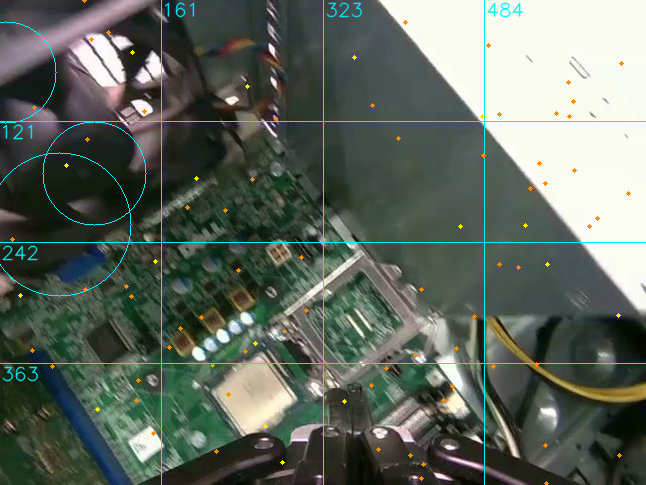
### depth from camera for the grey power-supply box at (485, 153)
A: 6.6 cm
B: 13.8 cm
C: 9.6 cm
C: 9.6 cm

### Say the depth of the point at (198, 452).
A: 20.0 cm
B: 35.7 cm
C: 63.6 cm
A: 20.0 cm

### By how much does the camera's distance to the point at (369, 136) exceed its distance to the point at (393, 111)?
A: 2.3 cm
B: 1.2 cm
A: 2.3 cm

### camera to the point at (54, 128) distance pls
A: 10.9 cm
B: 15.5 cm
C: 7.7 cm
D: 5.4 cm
A: 10.9 cm

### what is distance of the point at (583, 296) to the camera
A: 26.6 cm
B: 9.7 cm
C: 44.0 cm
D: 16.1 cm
B: 9.7 cm

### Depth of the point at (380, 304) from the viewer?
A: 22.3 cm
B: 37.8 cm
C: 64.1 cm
A: 22.3 cm

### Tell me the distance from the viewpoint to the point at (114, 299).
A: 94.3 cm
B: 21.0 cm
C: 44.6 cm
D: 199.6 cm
B: 21.0 cm

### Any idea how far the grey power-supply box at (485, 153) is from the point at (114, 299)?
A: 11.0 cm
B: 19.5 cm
B: 19.5 cm

